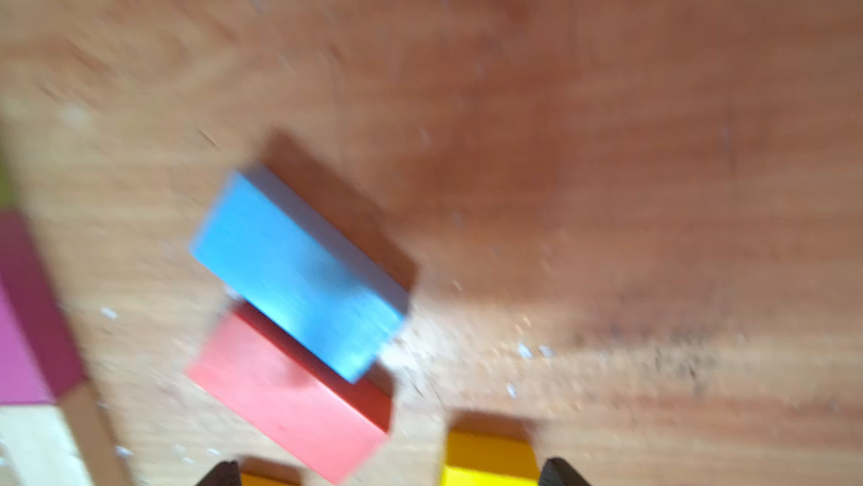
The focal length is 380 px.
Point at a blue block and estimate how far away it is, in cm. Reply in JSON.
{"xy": [267, 243], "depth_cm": 10.1}
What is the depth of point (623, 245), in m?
0.106
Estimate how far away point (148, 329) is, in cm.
13.2
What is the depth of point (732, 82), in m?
0.091
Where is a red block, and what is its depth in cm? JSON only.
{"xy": [327, 418], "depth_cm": 11.7}
